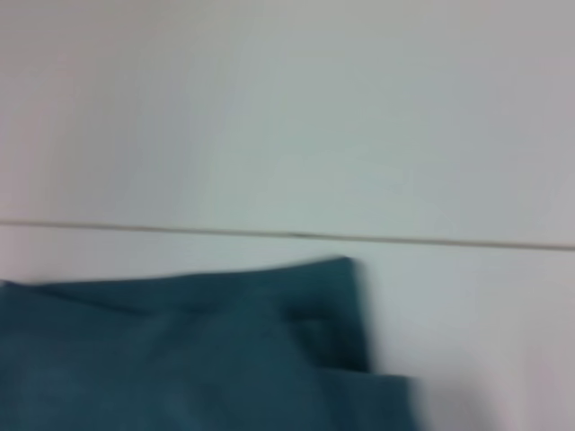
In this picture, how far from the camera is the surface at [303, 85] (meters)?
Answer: 0.435 m
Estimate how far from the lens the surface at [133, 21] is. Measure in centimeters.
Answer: 51.8 cm
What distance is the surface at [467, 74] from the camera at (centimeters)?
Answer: 41.5 cm
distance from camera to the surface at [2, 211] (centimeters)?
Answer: 40.9 cm
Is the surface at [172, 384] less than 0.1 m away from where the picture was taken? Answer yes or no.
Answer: no
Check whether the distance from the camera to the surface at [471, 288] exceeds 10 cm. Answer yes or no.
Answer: yes
